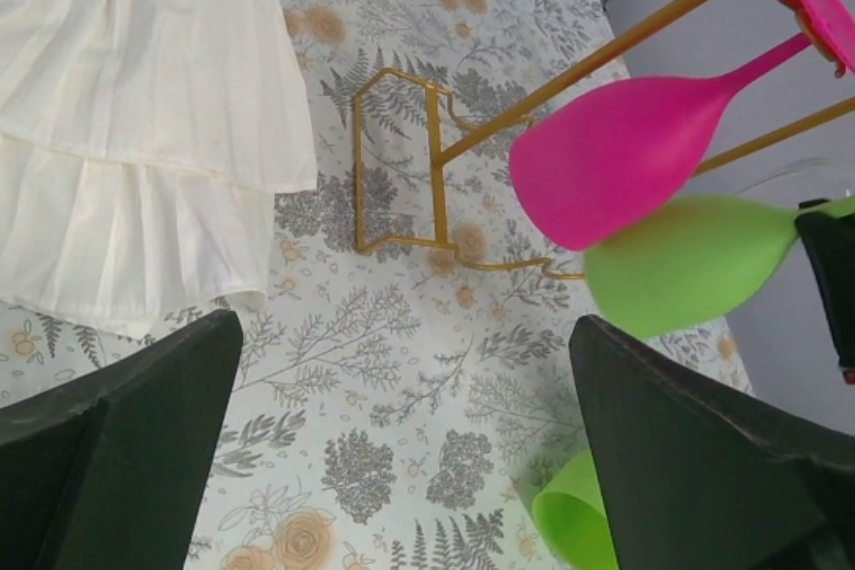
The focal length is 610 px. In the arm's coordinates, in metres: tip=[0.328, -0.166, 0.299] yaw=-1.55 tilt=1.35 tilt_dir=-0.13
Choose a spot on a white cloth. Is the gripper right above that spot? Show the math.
White cloth: pixel (79, 101)
Going straight down, the gripper lands at: (144, 444)
Gap right in the picture ≈ -0.081 m
Gap up in the picture ≈ 0.189 m
Picture right, in the arm's axes = (cos(yaw), sin(yaw)) = (cos(-1.55), sin(-1.55)) = (0.021, -1.000)
Picture up, in the arm's axes = (-sin(yaw), cos(yaw)) = (1.000, 0.021)
Move = gap right * picture right + gap up * picture up = -0.081 * (0.021, -1.000) + 0.189 * (1.000, 0.021) = (0.187, 0.085) m
New position = tip + move = (0.328, -0.166) + (0.187, 0.085) = (0.515, -0.081) m
Distance to move = sqrt(0.187^2 + 0.085^2) = 0.205 m
Lined up (within 0.02 m)? 0.205 >= 0.02, so no
